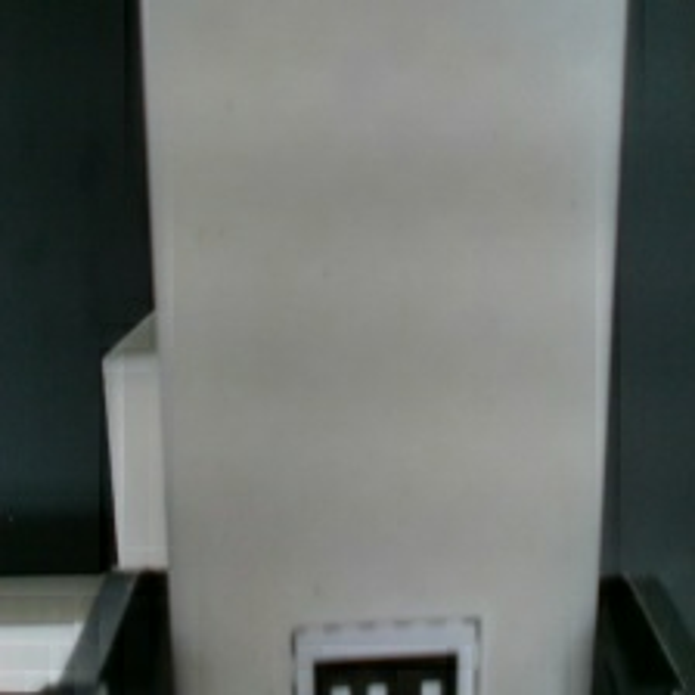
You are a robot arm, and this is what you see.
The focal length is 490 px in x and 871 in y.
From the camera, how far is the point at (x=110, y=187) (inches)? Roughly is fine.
around 10 inches
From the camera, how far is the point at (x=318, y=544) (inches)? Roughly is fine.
around 3 inches
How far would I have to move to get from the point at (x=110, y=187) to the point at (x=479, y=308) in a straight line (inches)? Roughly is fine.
around 9 inches
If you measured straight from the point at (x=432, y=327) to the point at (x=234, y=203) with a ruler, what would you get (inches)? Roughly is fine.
around 1 inch
